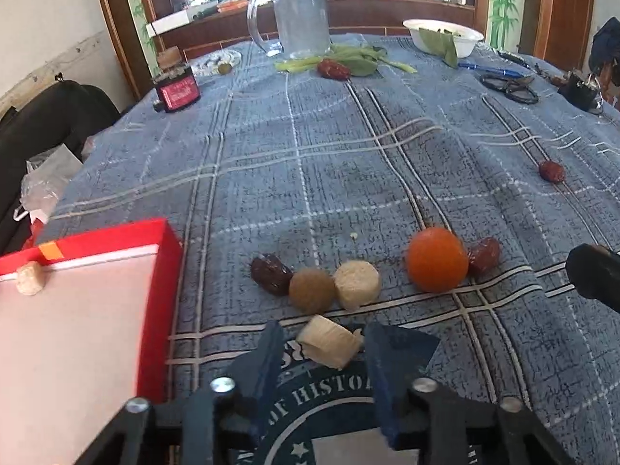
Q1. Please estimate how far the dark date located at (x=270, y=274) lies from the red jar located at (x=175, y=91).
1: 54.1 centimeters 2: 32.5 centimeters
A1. 2

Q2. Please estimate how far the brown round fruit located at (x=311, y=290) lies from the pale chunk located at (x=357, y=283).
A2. 2.2 centimeters

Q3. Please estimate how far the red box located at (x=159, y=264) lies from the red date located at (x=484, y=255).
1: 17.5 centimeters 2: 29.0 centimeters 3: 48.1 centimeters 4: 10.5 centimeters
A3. 1

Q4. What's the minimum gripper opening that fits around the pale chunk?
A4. 2.3 centimeters

